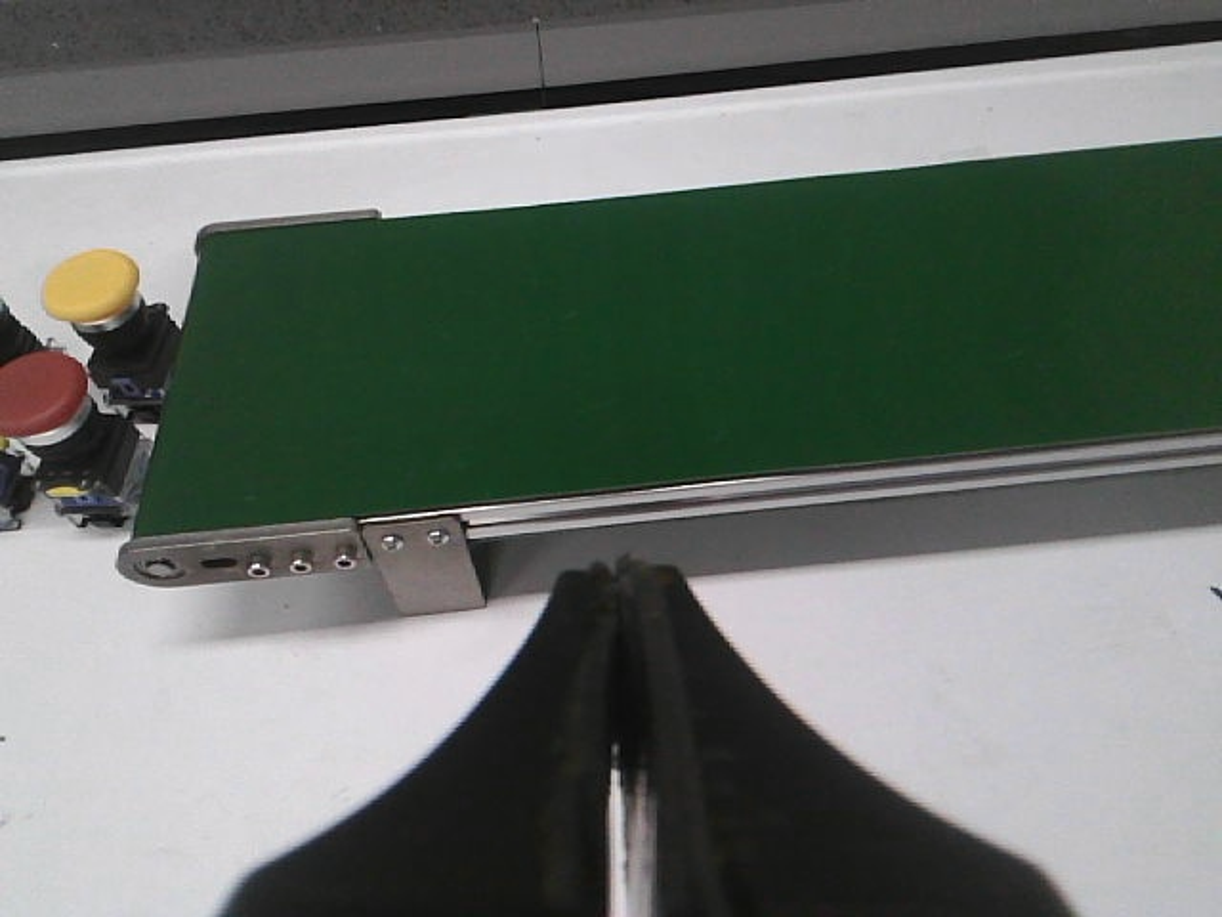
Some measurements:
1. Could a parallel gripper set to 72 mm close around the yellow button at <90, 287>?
Yes.
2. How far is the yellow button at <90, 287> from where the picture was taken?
Looks like 376 mm.
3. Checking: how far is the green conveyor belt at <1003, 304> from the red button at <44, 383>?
Approximately 360 mm.
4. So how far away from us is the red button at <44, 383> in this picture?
347 mm.
